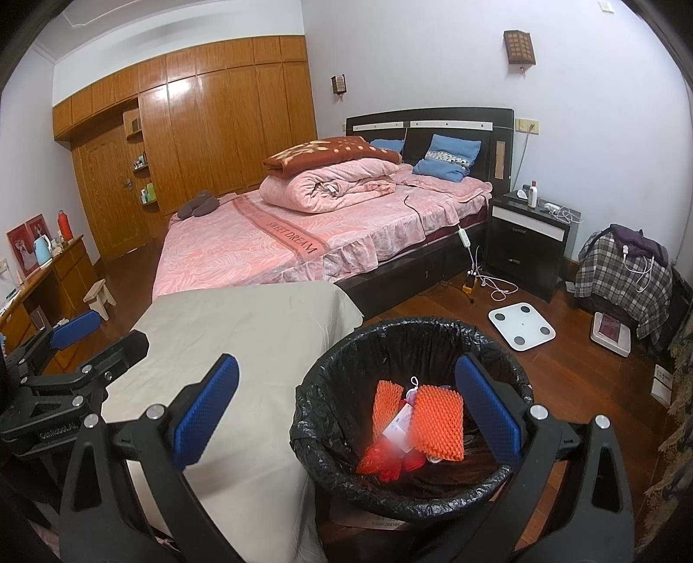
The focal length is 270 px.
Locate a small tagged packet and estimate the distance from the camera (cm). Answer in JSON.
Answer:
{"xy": [401, 420], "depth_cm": 37.8}

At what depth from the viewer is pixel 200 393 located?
84 mm

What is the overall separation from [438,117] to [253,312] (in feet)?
6.343

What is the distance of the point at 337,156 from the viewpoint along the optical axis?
4.079ft

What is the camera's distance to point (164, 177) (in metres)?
2.456

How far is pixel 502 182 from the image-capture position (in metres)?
1.434

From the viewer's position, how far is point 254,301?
612 mm

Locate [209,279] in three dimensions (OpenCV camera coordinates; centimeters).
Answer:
(-49.5, -1.8, 86.2)

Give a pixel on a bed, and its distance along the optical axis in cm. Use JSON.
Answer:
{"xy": [303, 243], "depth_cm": 103.9}

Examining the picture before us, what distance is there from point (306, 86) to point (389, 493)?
3.992 meters

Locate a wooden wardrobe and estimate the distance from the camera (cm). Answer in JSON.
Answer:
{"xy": [225, 117], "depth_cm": 254.6}

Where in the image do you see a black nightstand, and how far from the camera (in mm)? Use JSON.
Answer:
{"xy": [526, 243], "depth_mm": 1176}

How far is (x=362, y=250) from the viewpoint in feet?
3.637

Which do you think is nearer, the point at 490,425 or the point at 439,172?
the point at 490,425

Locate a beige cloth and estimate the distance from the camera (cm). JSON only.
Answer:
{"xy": [243, 347], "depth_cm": 48.3}

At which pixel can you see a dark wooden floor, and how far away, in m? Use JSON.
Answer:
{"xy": [433, 299], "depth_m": 1.356}

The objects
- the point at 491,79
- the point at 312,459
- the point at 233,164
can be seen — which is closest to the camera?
the point at 312,459

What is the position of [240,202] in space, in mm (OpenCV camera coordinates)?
(-841, -645, 1889)

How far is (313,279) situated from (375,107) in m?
2.119

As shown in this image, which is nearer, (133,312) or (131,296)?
(133,312)

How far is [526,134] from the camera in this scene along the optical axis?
46.50 inches

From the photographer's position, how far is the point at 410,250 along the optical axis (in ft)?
4.177

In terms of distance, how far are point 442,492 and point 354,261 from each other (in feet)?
3.106
